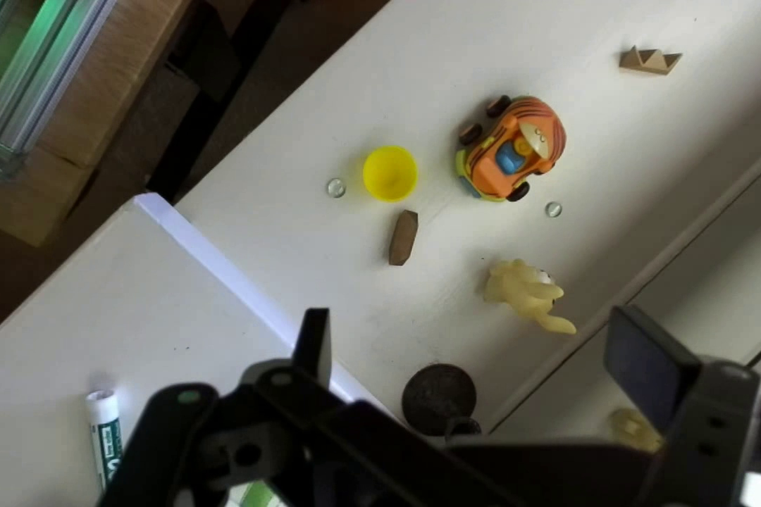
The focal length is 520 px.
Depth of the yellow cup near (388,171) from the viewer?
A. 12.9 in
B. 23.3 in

B. 23.3 in

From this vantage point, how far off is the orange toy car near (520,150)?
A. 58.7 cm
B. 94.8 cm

A. 58.7 cm

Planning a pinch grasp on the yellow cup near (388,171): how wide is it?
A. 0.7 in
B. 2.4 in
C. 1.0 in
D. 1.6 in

B. 2.4 in

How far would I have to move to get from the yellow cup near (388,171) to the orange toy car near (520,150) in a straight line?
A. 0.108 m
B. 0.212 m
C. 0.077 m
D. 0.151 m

D. 0.151 m

